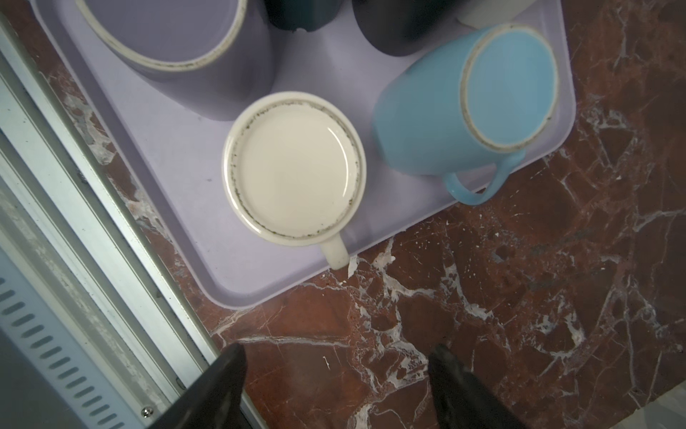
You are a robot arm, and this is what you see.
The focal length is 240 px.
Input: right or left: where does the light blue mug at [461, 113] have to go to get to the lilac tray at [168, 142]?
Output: Left.
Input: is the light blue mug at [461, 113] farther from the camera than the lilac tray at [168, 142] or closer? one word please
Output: Closer.
